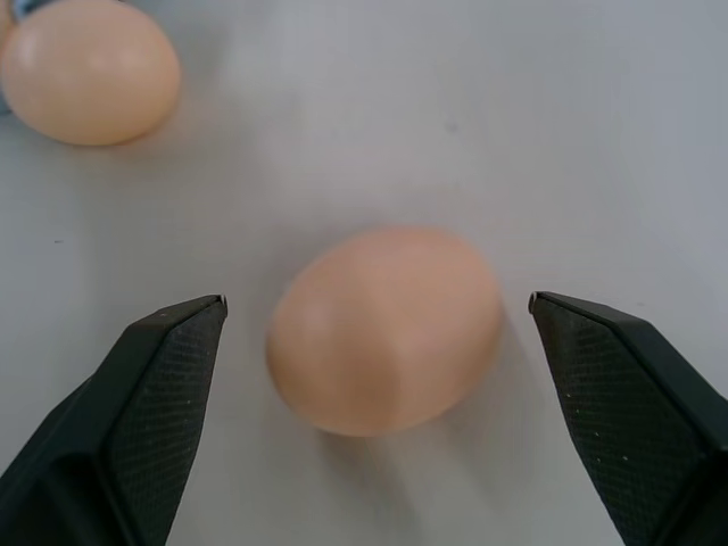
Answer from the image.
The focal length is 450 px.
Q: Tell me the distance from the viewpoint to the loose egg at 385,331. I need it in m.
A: From where the picture was taken, the loose egg at 385,331 is about 0.091 metres away.
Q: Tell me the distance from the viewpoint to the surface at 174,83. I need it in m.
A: From where the picture was taken, the surface at 174,83 is about 0.147 metres away.
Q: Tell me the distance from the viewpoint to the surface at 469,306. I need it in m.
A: From where the picture was taken, the surface at 469,306 is about 0.098 metres away.
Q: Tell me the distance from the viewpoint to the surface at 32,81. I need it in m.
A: From where the picture was taken, the surface at 32,81 is about 0.127 metres away.
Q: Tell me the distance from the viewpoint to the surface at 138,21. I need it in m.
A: From where the picture was taken, the surface at 138,21 is about 0.136 metres away.
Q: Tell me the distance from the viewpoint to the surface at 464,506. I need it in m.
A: From where the picture was taken, the surface at 464,506 is about 0.100 metres away.
